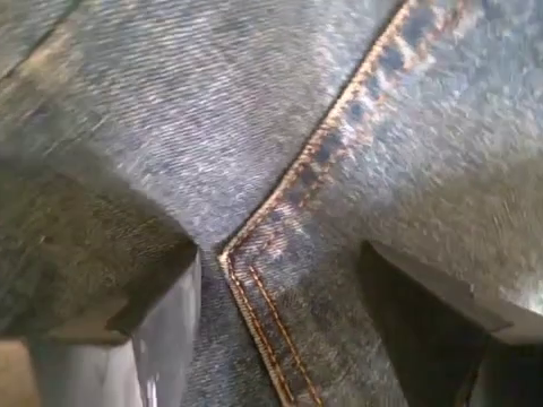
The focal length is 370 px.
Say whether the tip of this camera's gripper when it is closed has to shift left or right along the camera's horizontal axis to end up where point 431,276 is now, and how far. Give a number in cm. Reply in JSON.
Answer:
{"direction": "right", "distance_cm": 3.2}

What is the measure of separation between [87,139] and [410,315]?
0.09m

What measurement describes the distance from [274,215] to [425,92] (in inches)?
2.44

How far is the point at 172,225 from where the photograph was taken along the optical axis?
101mm

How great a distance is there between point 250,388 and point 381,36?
0.11 meters

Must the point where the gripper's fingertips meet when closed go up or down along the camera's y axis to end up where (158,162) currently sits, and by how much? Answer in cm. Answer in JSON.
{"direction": "up", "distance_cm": 3.1}

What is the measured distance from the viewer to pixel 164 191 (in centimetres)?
10.1

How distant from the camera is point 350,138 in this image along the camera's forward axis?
0.11 metres

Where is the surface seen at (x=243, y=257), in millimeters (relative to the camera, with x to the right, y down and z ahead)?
(-8, 16, 106)

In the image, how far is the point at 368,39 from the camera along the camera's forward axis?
0.11 metres

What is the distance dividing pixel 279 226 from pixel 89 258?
54mm

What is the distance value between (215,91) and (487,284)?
0.11 m

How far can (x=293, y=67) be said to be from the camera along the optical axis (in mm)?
109

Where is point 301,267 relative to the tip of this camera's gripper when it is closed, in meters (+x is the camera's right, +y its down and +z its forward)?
(0.006, 0.000, 0.000)

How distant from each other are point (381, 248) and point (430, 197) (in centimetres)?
3.0

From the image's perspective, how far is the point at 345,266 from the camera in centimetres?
11.3

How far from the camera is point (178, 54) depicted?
0.10 meters

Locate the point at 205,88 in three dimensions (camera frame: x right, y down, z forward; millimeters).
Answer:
(-19, -33, 103)

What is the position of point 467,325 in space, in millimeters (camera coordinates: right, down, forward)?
(34, 21, 65)

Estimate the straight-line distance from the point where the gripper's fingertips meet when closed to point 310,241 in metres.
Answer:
0.01

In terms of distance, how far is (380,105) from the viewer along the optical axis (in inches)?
4.51

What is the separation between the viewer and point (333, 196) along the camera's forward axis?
0.11 meters
